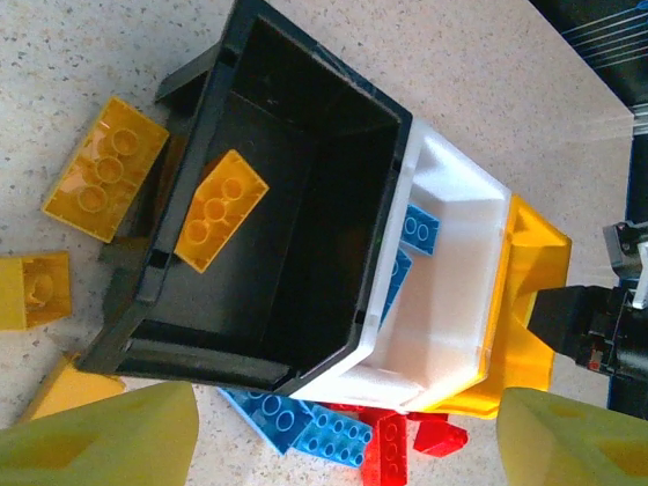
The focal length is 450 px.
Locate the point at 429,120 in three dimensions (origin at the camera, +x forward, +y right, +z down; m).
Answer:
(0.398, 0.095, -0.109)

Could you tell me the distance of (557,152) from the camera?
55.5cm

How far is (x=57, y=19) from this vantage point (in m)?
0.221

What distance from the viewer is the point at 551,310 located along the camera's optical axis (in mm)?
377

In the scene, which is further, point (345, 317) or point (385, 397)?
point (385, 397)

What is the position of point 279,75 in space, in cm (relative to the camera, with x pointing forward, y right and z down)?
(24.5, -2.4, -9.1)

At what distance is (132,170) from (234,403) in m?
0.146

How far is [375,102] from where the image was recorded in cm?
25.1

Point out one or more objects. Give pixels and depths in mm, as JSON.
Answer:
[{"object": "white bin", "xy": [439, 325], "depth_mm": 339}, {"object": "black bin", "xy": [307, 176], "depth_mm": 303}, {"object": "blue bricks", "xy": [420, 230], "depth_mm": 357}]

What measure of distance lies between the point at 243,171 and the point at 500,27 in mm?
364

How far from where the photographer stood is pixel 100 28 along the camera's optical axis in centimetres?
23.3

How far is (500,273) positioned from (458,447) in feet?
0.572

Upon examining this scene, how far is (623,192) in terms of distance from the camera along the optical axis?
704 millimetres

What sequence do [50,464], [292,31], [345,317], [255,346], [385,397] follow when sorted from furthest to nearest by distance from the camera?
[385,397]
[255,346]
[345,317]
[292,31]
[50,464]

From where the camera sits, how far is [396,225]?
0.258 m

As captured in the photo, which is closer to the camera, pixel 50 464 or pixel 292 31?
pixel 50 464

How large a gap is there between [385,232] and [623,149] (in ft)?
2.119

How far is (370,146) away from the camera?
27.2 centimetres
